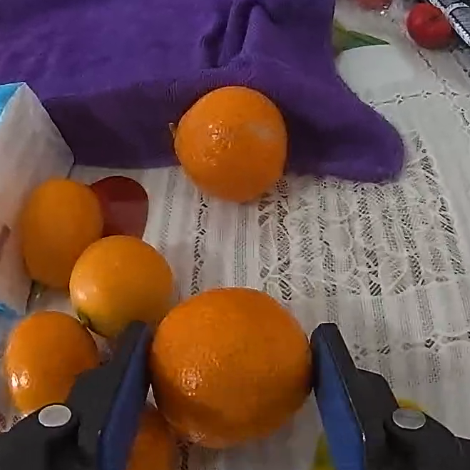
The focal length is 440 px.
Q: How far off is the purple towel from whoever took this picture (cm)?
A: 27 centimeters
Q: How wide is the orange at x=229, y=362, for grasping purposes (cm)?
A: 4 centimeters
